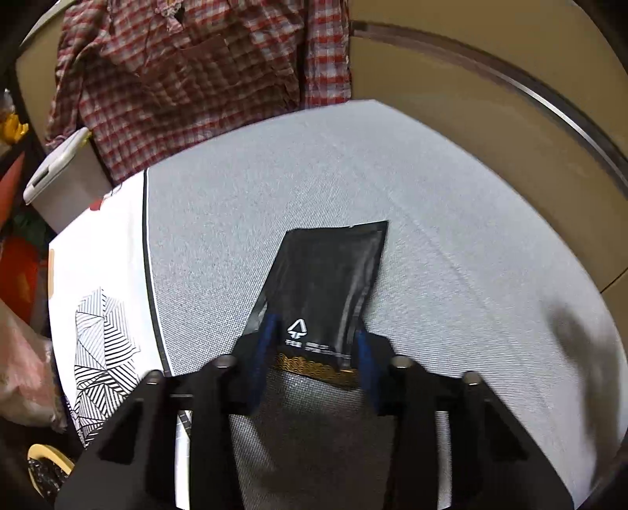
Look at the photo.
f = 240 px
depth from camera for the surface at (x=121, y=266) 147 mm.
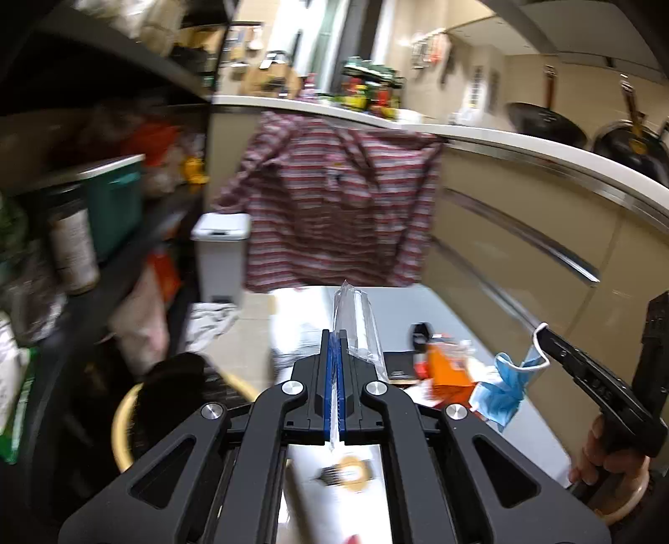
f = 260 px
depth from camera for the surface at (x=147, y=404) 307 mm.
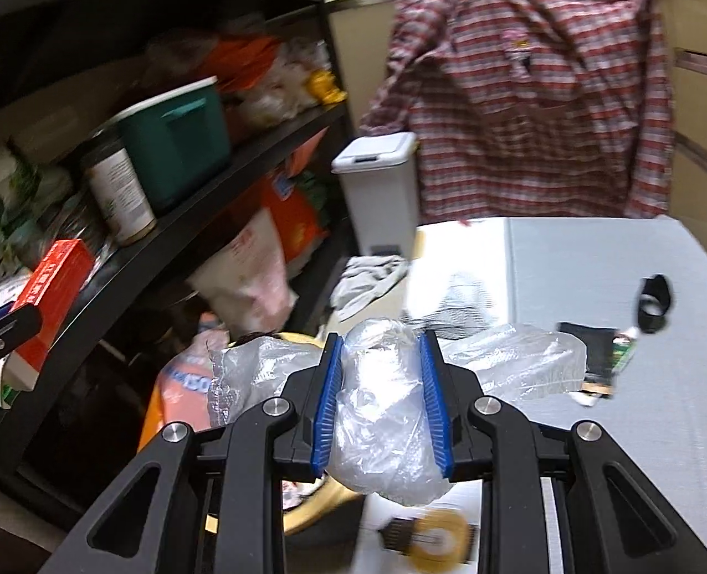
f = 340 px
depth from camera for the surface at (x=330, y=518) 270 mm.
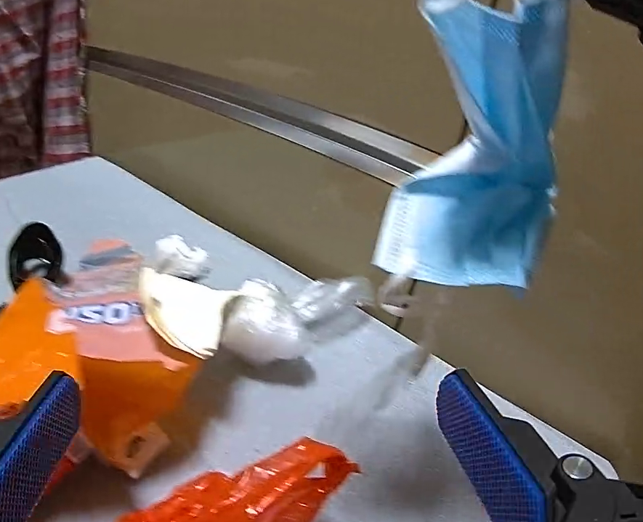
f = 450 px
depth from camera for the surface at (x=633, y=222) 240 mm.
